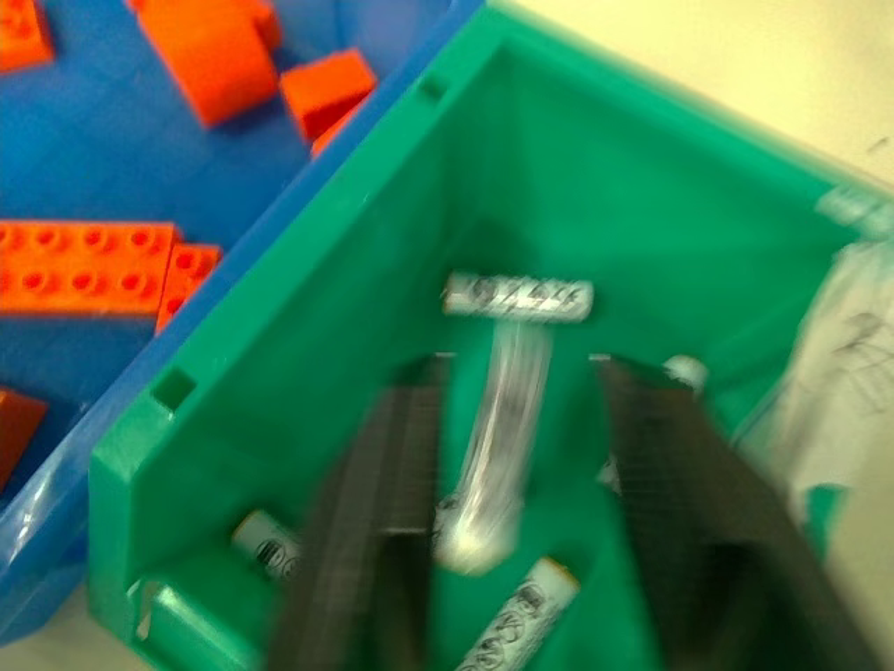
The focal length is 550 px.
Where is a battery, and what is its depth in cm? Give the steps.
Location: (525, 618)
Edges: (500, 611), (541, 641)
Size in the image = √((541 − 500)² + (641 − 611)²) = 51 px
Real size ≈ 1.4 cm
Depth = focal length × real size / size in the image = 550 × 1.4 / 51 = 15.1 cm
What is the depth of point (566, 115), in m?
0.141
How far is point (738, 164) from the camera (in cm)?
12.5
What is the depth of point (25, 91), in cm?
21.7
